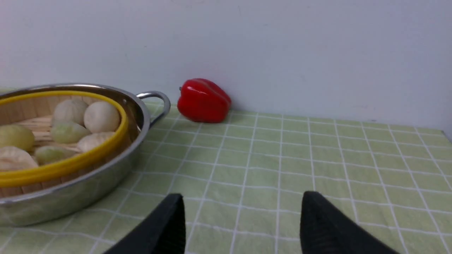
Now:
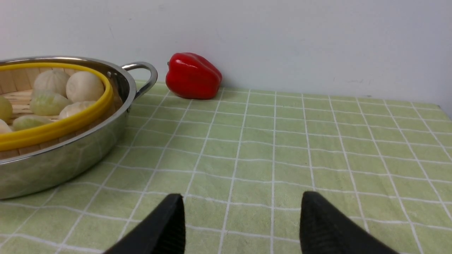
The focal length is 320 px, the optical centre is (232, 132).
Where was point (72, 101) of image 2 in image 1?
[90, 131]
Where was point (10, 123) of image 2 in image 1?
[33, 152]
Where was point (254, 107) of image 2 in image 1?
[261, 131]
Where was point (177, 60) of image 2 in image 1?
[188, 87]
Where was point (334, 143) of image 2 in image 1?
[337, 170]
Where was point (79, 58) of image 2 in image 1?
[97, 86]
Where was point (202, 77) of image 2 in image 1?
[211, 103]
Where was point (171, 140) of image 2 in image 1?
[181, 165]
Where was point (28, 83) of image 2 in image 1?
[48, 109]
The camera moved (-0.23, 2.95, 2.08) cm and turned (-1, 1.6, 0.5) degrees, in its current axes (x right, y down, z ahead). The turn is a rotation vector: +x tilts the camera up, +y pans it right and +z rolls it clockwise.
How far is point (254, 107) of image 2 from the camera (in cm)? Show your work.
In image 1: (261, 131)
Lens distortion: small
Without the rotation = (261, 131) rotated by (1, -1.6, -0.5) degrees = (252, 125)
Disparity in y = 125 - 107 = 18 px
Pixels from centre = 125 - 132 = -7 px
Depth = (focal length * move down - pixels from centre * move ahead) / disparity = (320 * 2.95 - (-7) * 2.08) / 18 = (944 - (-14.56)) / 18 = 958.56 / 18 = 53.3 cm
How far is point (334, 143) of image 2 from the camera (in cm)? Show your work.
In image 1: (337, 170)
Lens distortion: small
Without the rotation = (337, 170) rotated by (1, -1.6, -0.5) degrees = (327, 163)
Disparity in y = 163 - 143 = 20 px
Pixels from centre = 163 - 132 = 31 px
Depth = (focal length * move down - pixels from centre * move ahead) / disparity = (320 * 2.95 - 31 * 2.08) / 20 = (944 - 64.48) / 20 = 879.52 / 20 = 44.0 cm
